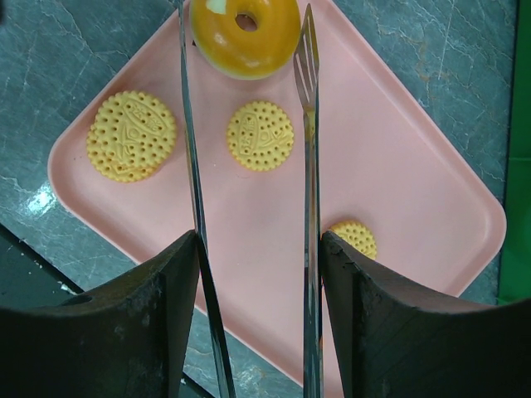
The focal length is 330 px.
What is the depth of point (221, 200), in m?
0.23
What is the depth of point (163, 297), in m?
0.09
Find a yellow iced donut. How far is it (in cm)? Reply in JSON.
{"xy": [250, 53], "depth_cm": 19.1}
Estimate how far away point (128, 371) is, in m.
0.07
